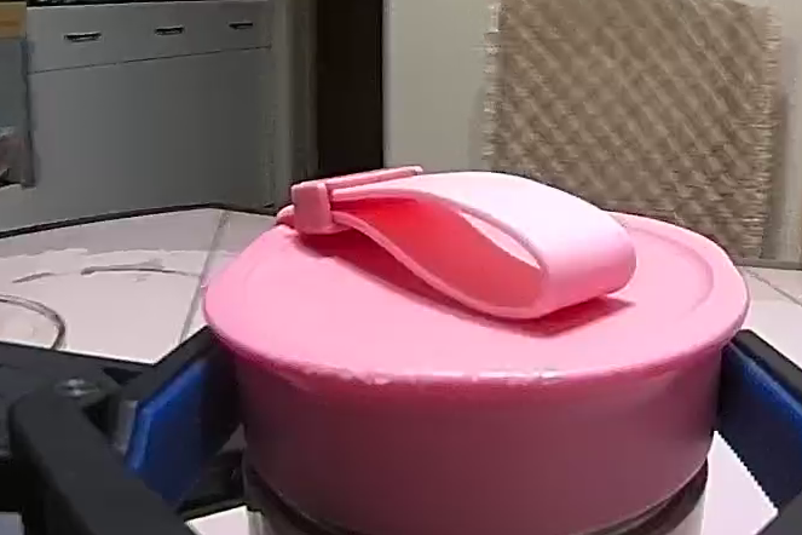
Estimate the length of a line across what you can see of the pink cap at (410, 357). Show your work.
True span ≈ 6.9 cm
Opposite edges: (222, 343), (715, 382)
Span in pixels = √((715 − 222)² + (382 − 343)²) = 495 px
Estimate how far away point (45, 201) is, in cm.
228.8
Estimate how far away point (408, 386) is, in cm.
10.8
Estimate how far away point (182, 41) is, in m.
2.78
